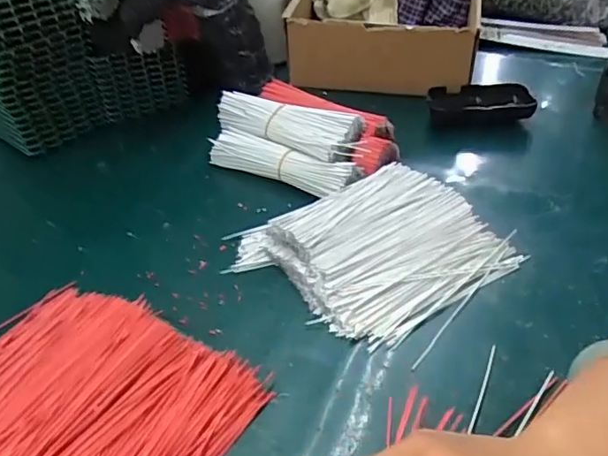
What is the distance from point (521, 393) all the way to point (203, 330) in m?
0.21

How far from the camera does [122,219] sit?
47.6 cm

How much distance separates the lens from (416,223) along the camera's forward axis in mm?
425

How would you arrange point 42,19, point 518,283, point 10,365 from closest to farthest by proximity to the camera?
point 10,365 → point 518,283 → point 42,19

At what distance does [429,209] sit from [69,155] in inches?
14.82

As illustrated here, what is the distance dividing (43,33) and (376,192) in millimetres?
363

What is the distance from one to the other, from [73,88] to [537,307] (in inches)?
19.45

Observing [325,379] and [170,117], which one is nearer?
[325,379]

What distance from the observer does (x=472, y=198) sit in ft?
1.53

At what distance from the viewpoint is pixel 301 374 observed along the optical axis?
0.34 meters

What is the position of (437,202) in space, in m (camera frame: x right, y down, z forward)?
(0.109, -0.021, 0.440)

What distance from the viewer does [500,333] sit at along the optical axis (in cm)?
36.1

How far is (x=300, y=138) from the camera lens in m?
0.50

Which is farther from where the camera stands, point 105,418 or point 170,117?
point 170,117

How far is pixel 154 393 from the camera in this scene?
0.32m

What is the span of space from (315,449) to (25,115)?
439mm

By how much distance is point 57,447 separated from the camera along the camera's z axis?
0.28m

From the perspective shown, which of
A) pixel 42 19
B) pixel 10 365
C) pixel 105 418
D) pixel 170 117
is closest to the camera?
pixel 105 418

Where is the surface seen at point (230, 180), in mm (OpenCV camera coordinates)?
(-72, -46, 526)

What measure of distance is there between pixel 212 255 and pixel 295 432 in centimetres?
17.1

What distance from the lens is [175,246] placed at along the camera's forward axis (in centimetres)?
44.7

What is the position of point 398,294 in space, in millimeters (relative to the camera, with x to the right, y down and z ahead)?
(67, 48, 384)

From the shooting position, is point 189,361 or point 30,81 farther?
point 30,81
